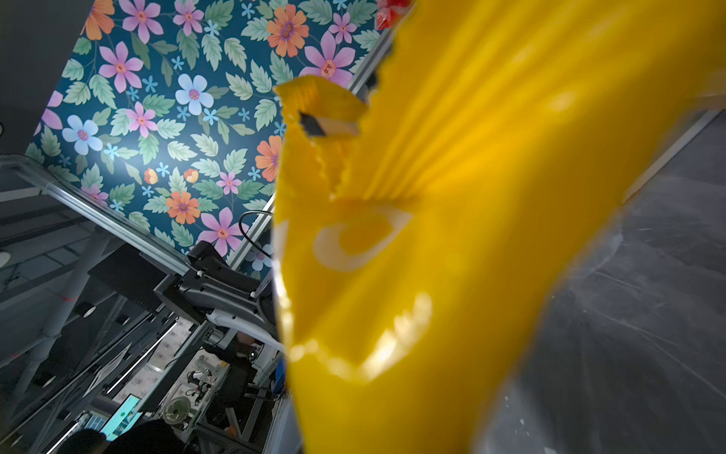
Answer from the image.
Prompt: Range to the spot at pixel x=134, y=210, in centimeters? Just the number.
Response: 68.8

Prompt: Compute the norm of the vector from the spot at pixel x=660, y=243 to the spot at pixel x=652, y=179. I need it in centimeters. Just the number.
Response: 9.0

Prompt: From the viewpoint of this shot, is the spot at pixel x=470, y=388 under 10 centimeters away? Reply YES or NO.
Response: YES

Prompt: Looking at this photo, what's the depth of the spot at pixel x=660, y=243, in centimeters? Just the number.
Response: 26.1

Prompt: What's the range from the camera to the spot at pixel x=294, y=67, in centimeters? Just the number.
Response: 62.3

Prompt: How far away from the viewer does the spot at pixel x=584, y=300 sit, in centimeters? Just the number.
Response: 29.0

